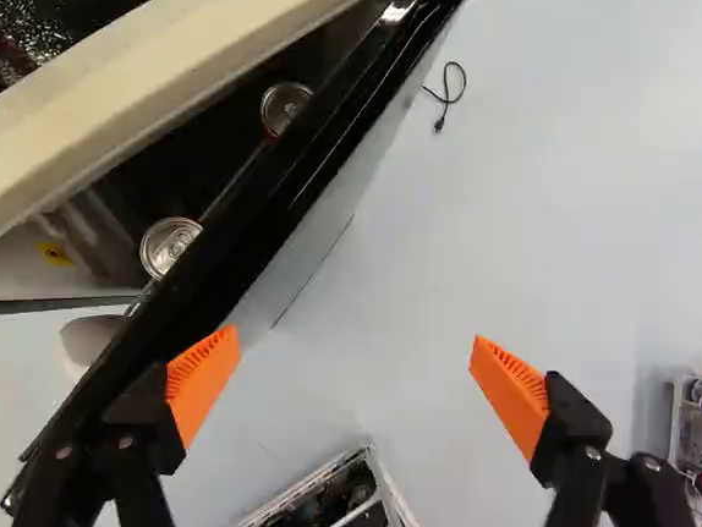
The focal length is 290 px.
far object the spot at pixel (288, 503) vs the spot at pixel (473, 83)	the spot at pixel (473, 83)
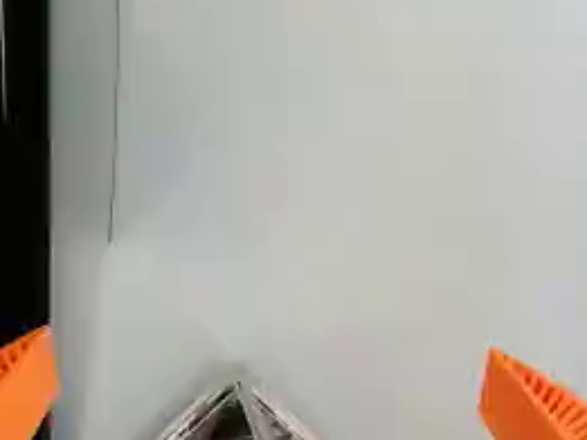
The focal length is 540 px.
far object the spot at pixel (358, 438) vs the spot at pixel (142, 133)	the spot at pixel (358, 438)
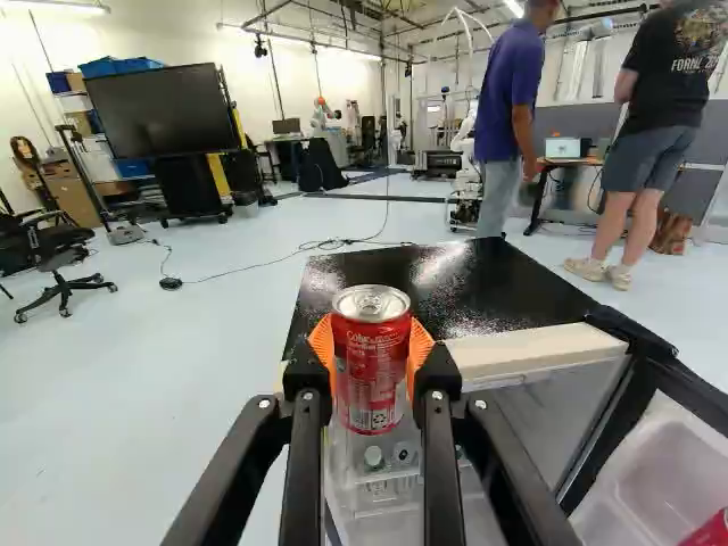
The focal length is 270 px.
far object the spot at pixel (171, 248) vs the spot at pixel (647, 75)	the spot at pixel (171, 248)
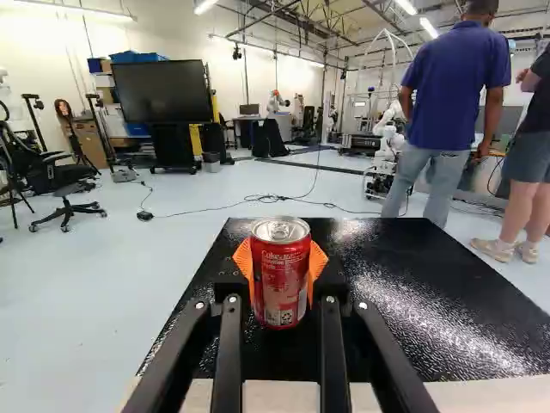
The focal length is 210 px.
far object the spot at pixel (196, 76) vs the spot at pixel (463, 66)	the spot at pixel (196, 76)
